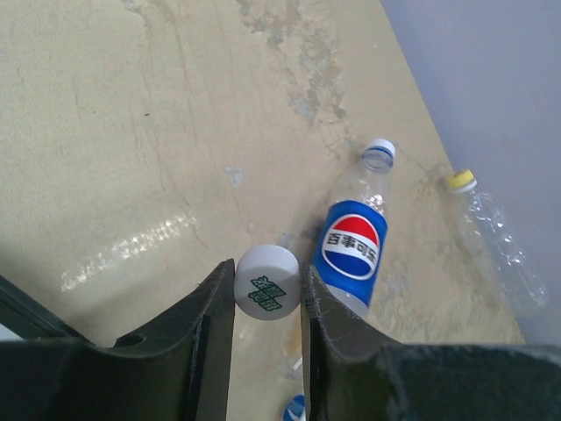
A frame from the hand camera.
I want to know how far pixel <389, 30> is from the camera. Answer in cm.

46.0cm

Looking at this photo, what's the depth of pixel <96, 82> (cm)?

22.4cm

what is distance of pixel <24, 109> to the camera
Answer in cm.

19.7cm

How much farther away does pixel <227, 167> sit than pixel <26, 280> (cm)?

8.8cm

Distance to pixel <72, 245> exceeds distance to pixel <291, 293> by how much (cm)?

6.0cm

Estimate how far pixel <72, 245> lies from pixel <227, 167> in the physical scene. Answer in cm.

12.0cm

